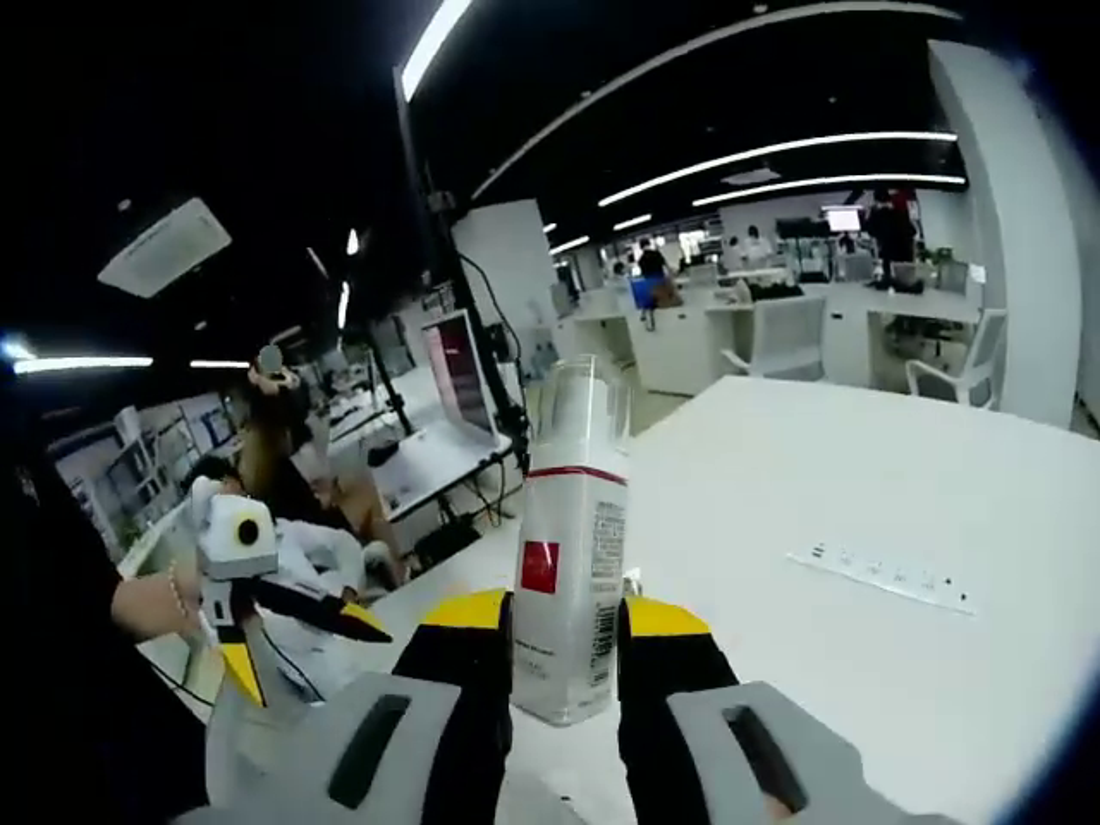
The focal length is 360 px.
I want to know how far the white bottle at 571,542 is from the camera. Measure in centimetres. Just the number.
9.7
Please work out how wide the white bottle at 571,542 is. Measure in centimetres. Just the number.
3.1
